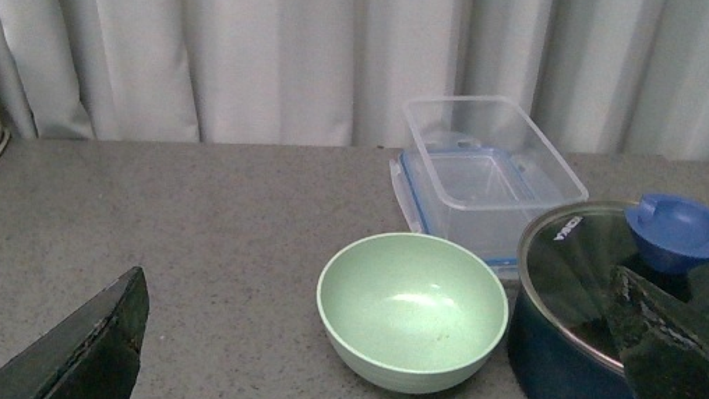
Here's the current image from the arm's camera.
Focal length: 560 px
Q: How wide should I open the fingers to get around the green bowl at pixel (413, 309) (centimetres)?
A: 12.7 centimetres
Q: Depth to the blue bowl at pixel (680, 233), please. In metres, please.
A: 0.331 metres
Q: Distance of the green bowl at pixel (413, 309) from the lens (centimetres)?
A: 44.1 centimetres
